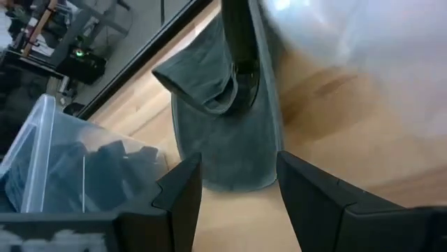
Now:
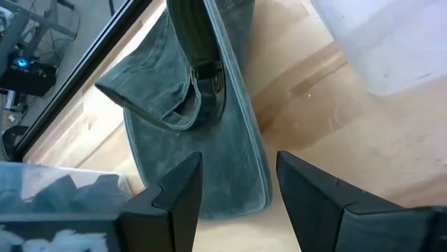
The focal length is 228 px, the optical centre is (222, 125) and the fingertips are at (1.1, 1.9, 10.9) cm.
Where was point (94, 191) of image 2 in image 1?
[139, 158]
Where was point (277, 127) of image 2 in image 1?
[299, 120]
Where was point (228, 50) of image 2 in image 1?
[265, 50]
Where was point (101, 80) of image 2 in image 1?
[157, 68]
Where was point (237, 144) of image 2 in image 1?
[263, 129]
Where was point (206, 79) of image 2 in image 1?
[244, 74]
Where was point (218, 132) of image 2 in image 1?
[248, 119]
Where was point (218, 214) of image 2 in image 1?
[239, 187]
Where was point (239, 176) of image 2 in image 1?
[261, 155]
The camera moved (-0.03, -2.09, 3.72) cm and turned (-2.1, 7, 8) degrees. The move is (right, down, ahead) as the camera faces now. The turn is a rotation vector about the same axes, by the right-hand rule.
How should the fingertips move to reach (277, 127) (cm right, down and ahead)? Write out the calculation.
Match in image 1: (299, 120)
Lens distortion: small
With the camera's turn undone = (299, 120) rotated by (2.1, -7, -8) degrees = (267, 103)
Disparity in y = 103 − 127 = -24 px
Pixels from centre = 103 − 125 = -22 px
Depth = (focal length × move down − pixels from centre × move ahead) ÷ disparity = (228 × (-2.09) − (-22) × 3.72) ÷ (-24) = (-476.52 − (-81.84)) ÷ (-24) = -394.68 ÷ (-24) = 16.4 cm
Right of the camera = (x − centre x) × depth ÷ focal length = (277 − 222) × 16.4 ÷ 228 = 4.0 cm
Down from the camera = (y − centre y) × depth ÷ focal length = (127 − 125) × 16.4 ÷ 228 = 0.1 cm
From the fingertips = (right, down, depth) − fingertips = (4.0, 0.1, 16.4) − (1.1, 1.9, 10.9) = (2.9, -1.8, 5.5) cm
Between the fingers? no
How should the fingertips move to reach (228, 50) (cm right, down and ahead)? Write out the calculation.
Match in image 1: (265, 50)
Lens distortion: small
With the camera's turn undone = (265, 50) rotated by (2.1, -7, -8) degrees = (226, 38)
Disparity in y = 38 − 50 = -12 px
Pixels from centre = 38 − 125 = -87 px
Depth = (focal length × move down − pixels from centre × move ahead) ÷ disparity = (228 × (-2.09) − (-87) × 3.72) ÷ (-12) = (-476.52 − (-323.64)) ÷ (-12) = -152.88 ÷ (-12) = 12.7 cm
Right of the camera = (x − centre x) × depth ÷ focal length = (228 − 222) × 12.7 ÷ 228 = 0.3 cm
Down from the camera = (y − centre y) × depth ÷ focal length = (50 − 125) × 12.7 ÷ 228 = -4.2 cm
From the fingertips = (right, down, depth) − fingertips = (0.3, -4.2, 12.7) − (1.1, 1.9, 10.9) = (-0.8, -6.1, 1.8) cm
Between the fingers? no
